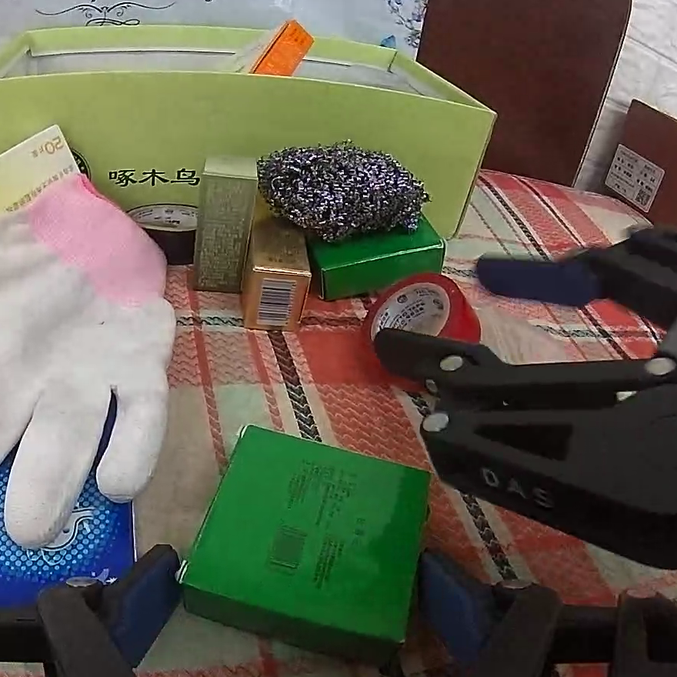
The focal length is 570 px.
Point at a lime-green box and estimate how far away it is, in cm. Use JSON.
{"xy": [141, 101], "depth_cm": 22.7}
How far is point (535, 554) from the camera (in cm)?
18.1
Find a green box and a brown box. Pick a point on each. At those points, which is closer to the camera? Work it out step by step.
Green box: at (308, 541), depth: about 14.6 cm
Brown box: at (278, 264), depth: about 22.3 cm
Compare the depths: 14.6 < 22.3
Closer: green box
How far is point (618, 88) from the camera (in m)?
0.442
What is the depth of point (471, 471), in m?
0.135
